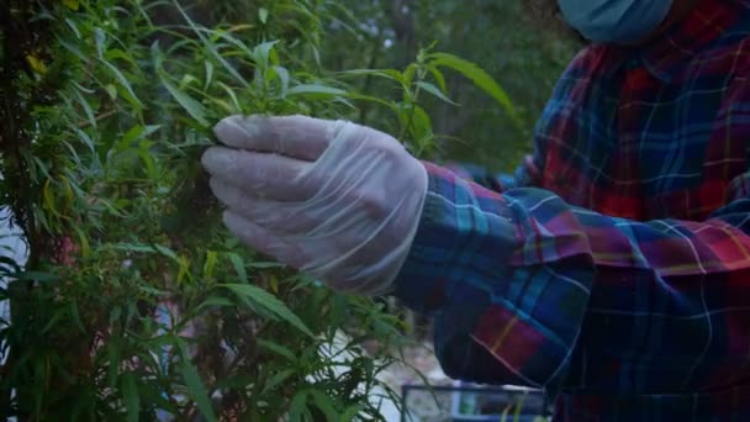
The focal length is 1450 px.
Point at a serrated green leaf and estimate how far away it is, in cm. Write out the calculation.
Pixel: (476, 79)
Edge pixels: (432, 53), (521, 121)
Size in the image = sqrt((521 - 432)^2 + (121 - 53)^2) = 112 px
Physical size: about 9.1 cm
Depth = focal length * physical size / size in the image = 1450 * 9.1 / 112 = 117.8 cm
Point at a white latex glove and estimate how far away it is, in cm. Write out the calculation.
Pixel: (321, 195)
Edge pixels: (210, 148), (412, 239)
Size in the image = sqrt((412 - 210)^2 + (239 - 148)^2) = 222 px
Physical size: about 16.9 cm
Depth = focal length * physical size / size in the image = 1450 * 16.9 / 222 = 110.4 cm
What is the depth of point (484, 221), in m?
1.105
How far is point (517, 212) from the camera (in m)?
1.135
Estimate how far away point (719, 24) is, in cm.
138.7
